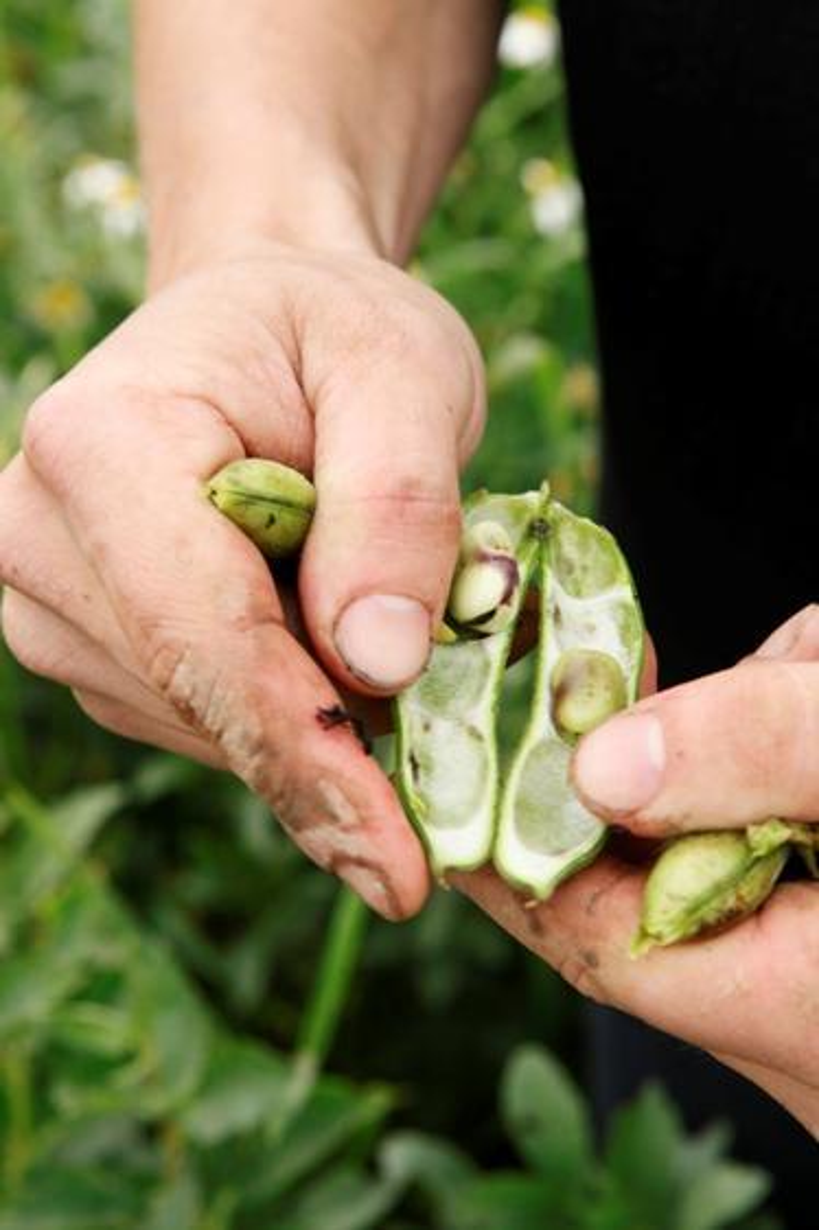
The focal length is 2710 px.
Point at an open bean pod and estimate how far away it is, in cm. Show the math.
Position in the image: (469, 683)
Edges: (434, 872), (504, 495)
Apparent span = sqrt((504 - 434)^2 + (872 - 495)^2) = 383 px
Real span ≈ 6.0 cm
Depth = focal length * real span / apparent span = 2710 * 6.0 / 383 = 42.5 cm
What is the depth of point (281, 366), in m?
0.43
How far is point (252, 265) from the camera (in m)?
0.45
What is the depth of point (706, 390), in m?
0.51
